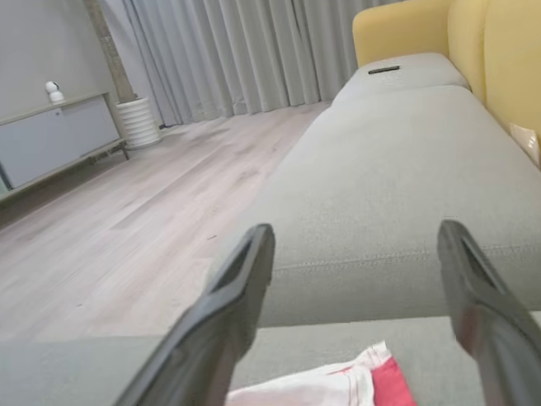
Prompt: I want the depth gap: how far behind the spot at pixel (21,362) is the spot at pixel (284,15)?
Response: I'd say 2.99m.

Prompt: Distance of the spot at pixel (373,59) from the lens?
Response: I'd estimate 2.60m.

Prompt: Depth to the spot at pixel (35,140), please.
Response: The camera is 2.51m from the spot at pixel (35,140).

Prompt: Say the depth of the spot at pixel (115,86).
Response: Its depth is about 3.45m.

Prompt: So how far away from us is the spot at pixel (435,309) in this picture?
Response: That's 0.49m.

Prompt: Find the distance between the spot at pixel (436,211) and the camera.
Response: Maybe 0.54m.

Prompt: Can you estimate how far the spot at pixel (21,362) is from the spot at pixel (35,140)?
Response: Roughly 2.34m.

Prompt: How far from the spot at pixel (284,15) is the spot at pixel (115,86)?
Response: About 1.47m.

